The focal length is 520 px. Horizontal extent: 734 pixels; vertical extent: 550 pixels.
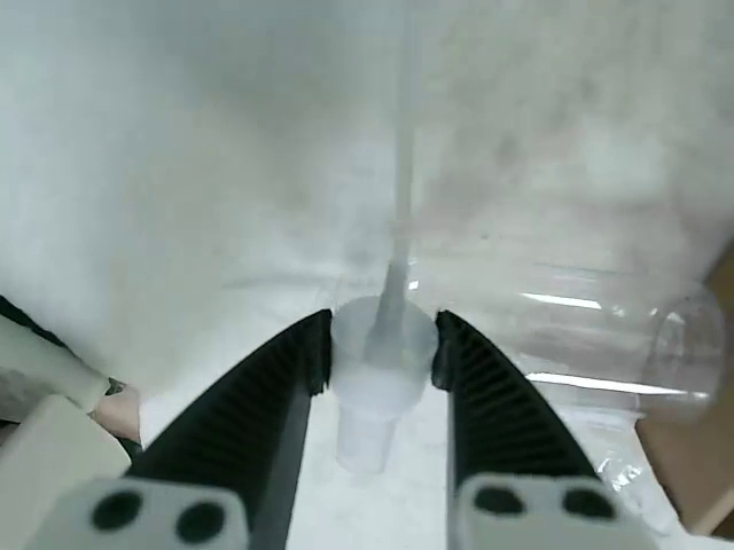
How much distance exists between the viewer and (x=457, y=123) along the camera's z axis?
5.79 inches

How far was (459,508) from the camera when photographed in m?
0.075

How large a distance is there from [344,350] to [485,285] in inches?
2.54

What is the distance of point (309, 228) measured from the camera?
0.167 metres

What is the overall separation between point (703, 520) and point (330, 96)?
0.542ft

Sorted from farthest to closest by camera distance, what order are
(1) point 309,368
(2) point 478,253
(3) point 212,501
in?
(2) point 478,253 > (1) point 309,368 > (3) point 212,501

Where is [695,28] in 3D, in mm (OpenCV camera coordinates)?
(81, -63, 130)

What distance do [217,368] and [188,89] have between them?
103mm

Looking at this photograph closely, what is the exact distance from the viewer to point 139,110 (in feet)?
0.504

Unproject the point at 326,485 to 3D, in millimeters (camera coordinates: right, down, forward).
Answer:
(-22, 91, 225)

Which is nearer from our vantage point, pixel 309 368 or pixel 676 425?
pixel 309 368

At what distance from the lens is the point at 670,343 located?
0.575 ft

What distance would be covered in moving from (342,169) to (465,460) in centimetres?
9.7

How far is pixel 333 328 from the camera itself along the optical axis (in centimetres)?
13.3

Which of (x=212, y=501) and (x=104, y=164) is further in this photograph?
(x=104, y=164)

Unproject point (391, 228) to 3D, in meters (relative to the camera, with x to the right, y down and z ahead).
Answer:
(0.005, -0.015, 0.165)

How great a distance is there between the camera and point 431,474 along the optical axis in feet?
0.711

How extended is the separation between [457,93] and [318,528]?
0.652 ft

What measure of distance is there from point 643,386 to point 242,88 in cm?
16.6

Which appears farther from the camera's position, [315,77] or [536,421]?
[315,77]

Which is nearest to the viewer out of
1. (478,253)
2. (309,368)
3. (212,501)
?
(212,501)

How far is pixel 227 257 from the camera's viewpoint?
0.175m

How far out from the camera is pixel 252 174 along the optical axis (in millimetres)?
160
